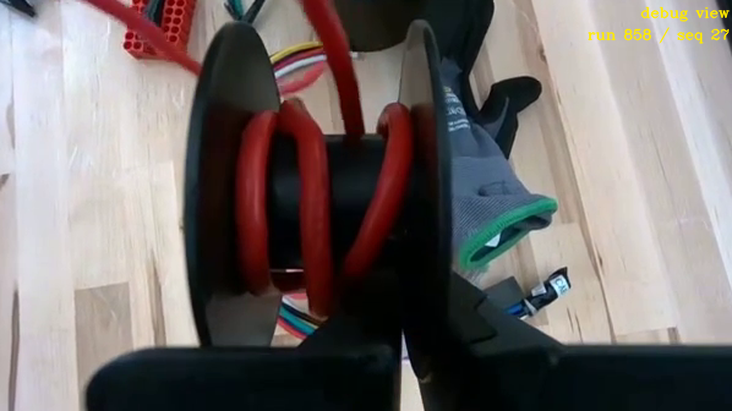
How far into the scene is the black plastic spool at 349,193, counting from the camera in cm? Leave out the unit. 9.7
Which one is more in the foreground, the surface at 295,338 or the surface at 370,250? surface at 370,250
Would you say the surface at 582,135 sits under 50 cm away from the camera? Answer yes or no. yes
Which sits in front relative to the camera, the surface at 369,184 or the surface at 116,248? surface at 369,184
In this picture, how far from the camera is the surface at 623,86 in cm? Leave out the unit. 30.9
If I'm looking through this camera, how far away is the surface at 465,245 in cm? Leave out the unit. 20.7
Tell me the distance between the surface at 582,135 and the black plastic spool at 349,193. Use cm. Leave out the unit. 27.4
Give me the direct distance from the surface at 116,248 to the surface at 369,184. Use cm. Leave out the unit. 28.9
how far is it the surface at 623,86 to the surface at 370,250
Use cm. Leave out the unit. 31.5
